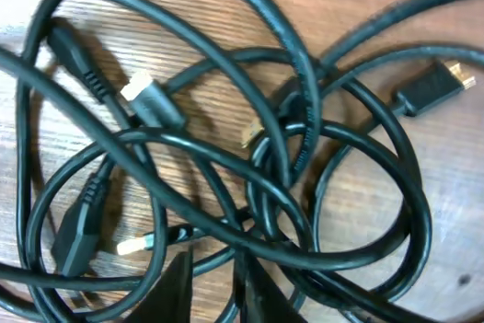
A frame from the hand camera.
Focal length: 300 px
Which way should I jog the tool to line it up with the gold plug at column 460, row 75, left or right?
I'm going with right.
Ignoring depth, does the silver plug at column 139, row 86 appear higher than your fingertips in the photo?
Yes.
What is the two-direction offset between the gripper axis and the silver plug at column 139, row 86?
You'd move 3.1 cm left and 4.7 cm up.
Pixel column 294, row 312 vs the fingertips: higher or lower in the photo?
Pixel column 294, row 312 is lower in the photo.
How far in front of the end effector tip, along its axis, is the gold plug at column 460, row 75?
5.8 cm from the fingertips.
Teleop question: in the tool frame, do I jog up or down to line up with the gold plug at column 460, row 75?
Move the gripper up.
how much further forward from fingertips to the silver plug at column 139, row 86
4.7 cm ahead.
